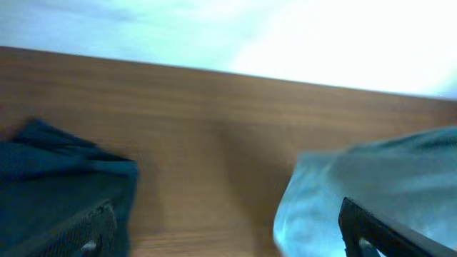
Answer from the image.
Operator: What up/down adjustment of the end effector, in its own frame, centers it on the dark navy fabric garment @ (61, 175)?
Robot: down 6.2 in
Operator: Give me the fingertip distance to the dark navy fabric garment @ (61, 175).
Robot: 15.2 in
